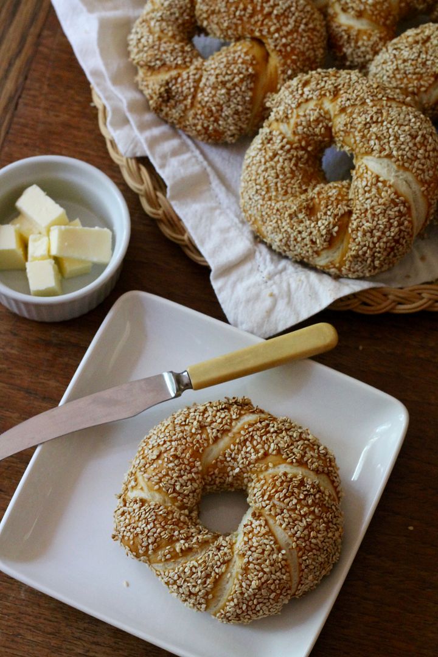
[request] What's the distance to the pat of butter at [81, 243] from the camera position? Give it in centimetres. Round it.
[reply] 63 cm.
[request] Less than 30 cm from the camera: is that where the cream knife handle at [264, 355] is? Reply YES or NO.
[reply] NO.
[request] What is the Euclidean distance between the cream knife handle at [264, 355] and the twisted dough loop at [263, 532]? Give it in centimetres. Round it.
[reply] 10 cm.
[request] At what distance from the camera does the twisted dough loop at [263, 532] appear? Give it in centimetres. Round it.
[reply] 57 cm.
[request] Point [359, 415] from the pat of butter at [81, 243], distance? Give it in centimetres. Round it.
[reply] 19 cm.
